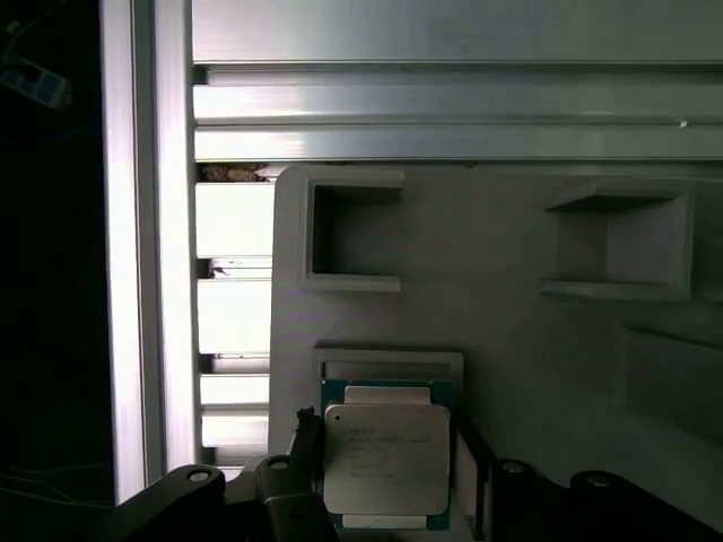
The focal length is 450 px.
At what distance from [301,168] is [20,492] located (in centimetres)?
126.6

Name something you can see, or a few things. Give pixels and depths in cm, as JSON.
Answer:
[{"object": "grey plate", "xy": [508, 329], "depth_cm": 18.1}, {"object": "cpu", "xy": [388, 452], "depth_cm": 14.9}]

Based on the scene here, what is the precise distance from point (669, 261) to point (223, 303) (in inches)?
6.48

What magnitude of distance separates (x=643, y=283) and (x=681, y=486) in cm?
10.0

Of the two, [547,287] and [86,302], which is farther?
[86,302]

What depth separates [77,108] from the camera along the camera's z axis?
0.98 m

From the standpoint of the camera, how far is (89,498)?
1.03m

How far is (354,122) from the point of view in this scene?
0.18m

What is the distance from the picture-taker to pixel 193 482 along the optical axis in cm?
9.8

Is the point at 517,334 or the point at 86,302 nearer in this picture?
the point at 517,334

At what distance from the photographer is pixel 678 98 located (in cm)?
18.5

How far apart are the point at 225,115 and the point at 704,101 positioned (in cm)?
20.0

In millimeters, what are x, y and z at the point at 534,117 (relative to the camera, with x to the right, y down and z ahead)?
(73, -67, 185)

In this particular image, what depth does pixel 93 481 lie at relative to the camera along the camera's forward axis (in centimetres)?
103.0

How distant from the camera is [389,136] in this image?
185 millimetres

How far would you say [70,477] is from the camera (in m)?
1.03

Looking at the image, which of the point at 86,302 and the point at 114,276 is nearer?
the point at 114,276

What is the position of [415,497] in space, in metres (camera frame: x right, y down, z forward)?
(0.019, 0.073, 0.150)
